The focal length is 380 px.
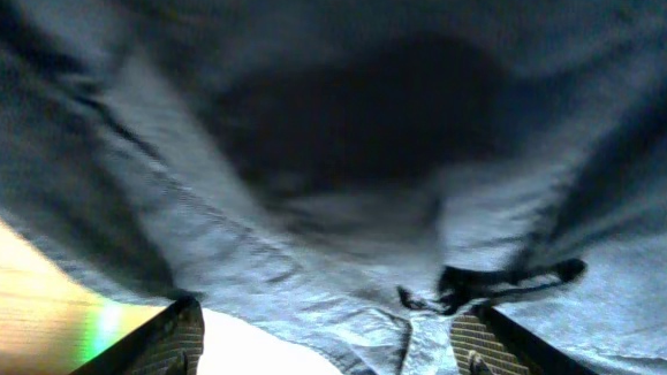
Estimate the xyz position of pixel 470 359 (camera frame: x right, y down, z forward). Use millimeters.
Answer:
(31, 39, 86)

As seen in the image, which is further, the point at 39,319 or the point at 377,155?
the point at 39,319

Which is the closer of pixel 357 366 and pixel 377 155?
pixel 377 155

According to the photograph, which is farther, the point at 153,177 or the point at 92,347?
the point at 92,347

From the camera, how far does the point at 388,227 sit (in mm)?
79

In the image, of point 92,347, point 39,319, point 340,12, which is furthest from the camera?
point 92,347

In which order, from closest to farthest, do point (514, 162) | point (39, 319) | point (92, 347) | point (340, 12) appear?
point (340, 12)
point (514, 162)
point (39, 319)
point (92, 347)

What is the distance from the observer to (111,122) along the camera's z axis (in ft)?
0.198

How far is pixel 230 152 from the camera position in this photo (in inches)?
2.50

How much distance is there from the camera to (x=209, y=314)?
0.380 feet

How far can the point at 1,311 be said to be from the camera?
109 mm

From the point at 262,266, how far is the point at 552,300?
0.253 feet

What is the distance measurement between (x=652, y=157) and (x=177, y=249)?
0.098 metres

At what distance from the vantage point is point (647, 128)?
0.062 metres

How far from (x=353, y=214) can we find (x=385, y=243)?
1.2cm

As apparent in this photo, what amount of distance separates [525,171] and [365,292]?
52mm

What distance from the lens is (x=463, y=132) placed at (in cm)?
6.1

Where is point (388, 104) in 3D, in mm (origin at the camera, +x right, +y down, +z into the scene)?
(8, -13, 56)

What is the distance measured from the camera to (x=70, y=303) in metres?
0.108

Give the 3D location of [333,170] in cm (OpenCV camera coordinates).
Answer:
(0.0, -0.3, 6.7)

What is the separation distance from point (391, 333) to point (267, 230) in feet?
0.203

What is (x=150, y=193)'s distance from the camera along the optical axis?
0.073m

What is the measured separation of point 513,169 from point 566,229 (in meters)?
0.025
